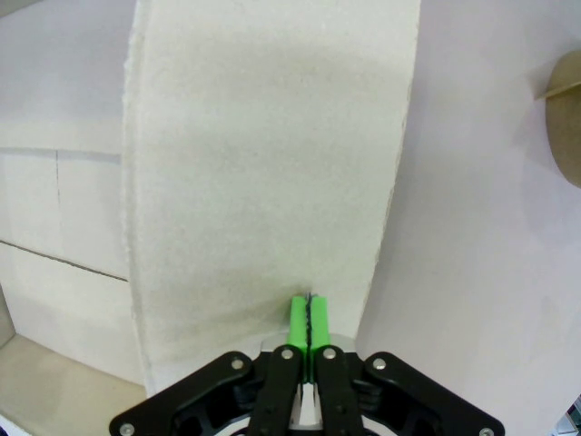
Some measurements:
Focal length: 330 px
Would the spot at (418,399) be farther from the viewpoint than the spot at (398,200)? No
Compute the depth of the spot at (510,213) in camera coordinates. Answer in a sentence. The distance between the lens and the spot at (510,213) is 191 millimeters.
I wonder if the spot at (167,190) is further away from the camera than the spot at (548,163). No
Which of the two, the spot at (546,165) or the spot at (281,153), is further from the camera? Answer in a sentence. Of the spot at (546,165) and the spot at (281,153), the one farther from the camera is the spot at (546,165).
